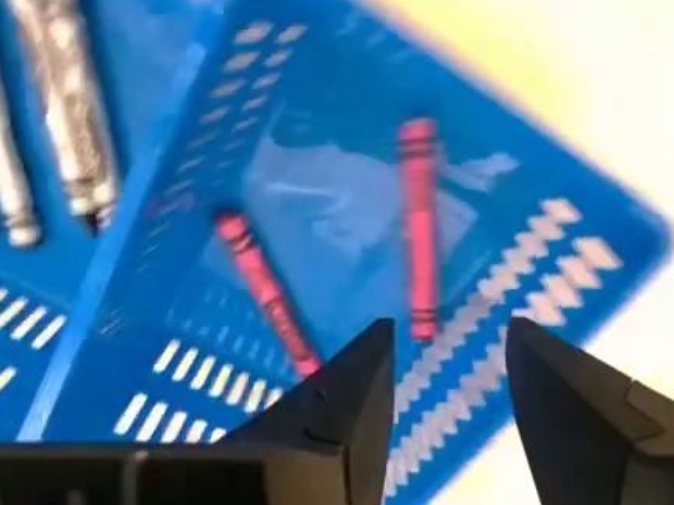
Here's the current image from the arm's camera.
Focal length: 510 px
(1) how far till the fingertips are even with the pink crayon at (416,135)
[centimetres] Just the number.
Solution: 6.1
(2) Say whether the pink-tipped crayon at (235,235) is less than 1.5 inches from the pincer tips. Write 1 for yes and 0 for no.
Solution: 0
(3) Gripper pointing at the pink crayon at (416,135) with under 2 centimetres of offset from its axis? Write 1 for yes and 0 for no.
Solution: 0
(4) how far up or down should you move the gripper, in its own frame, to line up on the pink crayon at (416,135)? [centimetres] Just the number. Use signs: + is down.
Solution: -3.4
